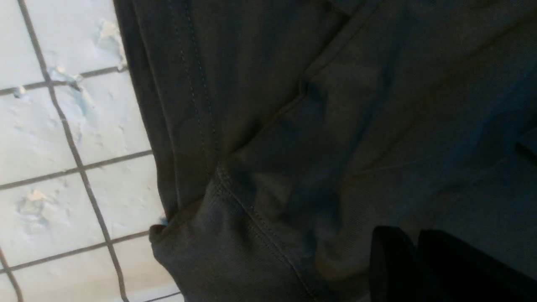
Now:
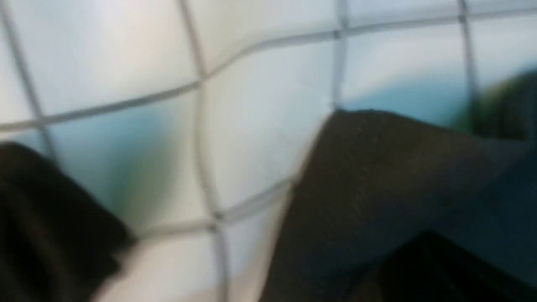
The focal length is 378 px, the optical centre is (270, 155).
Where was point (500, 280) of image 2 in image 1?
on the gripper
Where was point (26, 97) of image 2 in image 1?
out of view
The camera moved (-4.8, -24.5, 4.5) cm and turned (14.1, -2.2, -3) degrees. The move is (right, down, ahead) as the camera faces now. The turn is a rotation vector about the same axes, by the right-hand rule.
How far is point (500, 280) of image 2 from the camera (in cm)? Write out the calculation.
Match in image 1: it moves with the camera, so can't triangulate
Estimated depth: about 8.1 cm
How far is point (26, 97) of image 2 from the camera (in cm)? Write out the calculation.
Match in image 1: out of view, so can't triangulate
Estimated depth: about 9.5 cm
